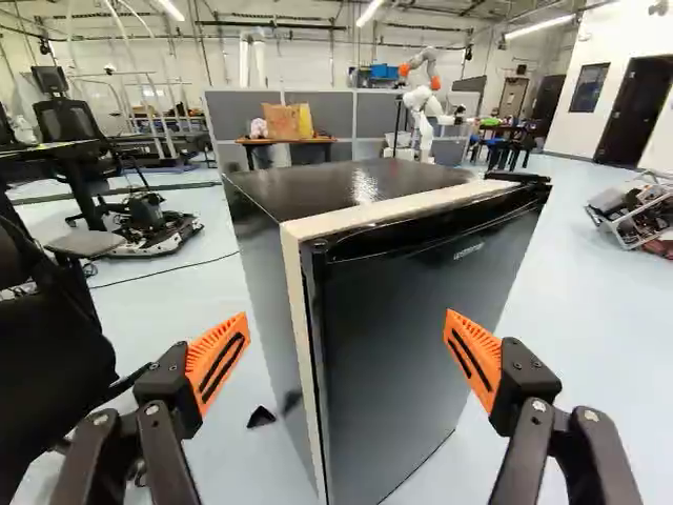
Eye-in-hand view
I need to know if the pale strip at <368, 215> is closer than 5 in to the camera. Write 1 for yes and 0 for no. 0
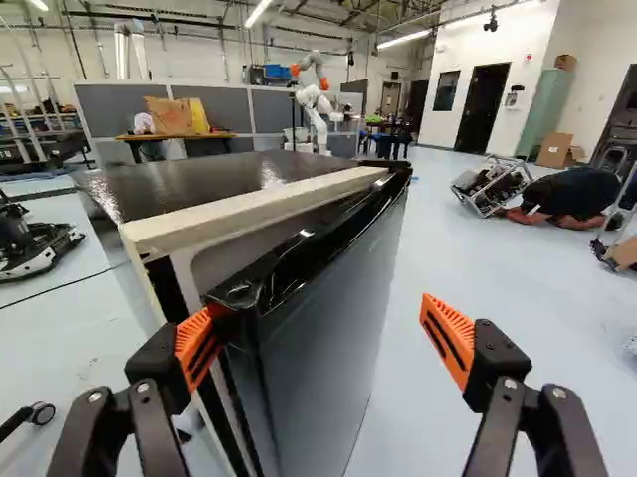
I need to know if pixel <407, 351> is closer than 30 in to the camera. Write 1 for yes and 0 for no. 0
